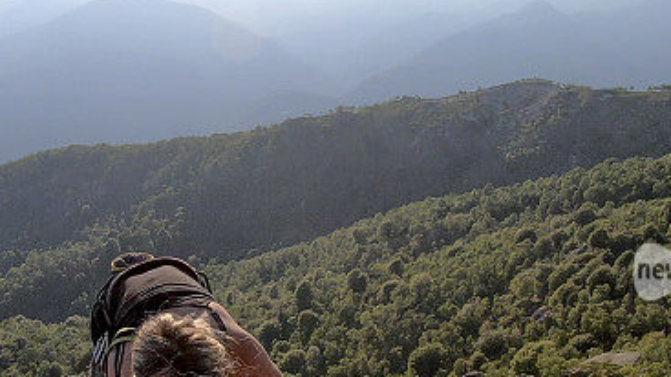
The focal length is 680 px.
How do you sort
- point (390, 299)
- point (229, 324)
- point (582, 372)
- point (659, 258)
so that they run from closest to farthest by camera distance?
point (229, 324), point (582, 372), point (659, 258), point (390, 299)

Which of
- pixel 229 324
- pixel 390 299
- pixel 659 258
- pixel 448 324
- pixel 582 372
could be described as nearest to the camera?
pixel 229 324

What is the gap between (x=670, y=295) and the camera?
3751cm

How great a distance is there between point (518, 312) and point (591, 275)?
18.0 feet

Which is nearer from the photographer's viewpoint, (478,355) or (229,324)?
(229,324)

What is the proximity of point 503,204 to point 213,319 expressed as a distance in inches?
2989

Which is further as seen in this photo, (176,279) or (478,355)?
(478,355)

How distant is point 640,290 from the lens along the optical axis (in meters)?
39.3

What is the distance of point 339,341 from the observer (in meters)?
58.8

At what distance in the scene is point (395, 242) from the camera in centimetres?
7942

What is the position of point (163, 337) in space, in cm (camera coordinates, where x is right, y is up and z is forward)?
(-91, -79, 350)

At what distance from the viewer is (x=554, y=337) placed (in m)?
39.9

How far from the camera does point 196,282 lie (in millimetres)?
4985

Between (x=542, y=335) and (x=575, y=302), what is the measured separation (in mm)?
3092

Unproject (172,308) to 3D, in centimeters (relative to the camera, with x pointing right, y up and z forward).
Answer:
(-109, -81, 445)

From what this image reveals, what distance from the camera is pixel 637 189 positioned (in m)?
64.6

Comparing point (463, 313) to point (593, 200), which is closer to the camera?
point (463, 313)

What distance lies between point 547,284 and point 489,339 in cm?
679

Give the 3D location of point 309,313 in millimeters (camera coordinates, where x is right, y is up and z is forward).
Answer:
(-2514, -12299, 65057)

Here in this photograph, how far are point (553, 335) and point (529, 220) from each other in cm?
2915

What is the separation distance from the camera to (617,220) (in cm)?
5281

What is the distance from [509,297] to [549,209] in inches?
963

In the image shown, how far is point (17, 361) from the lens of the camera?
6921 centimetres
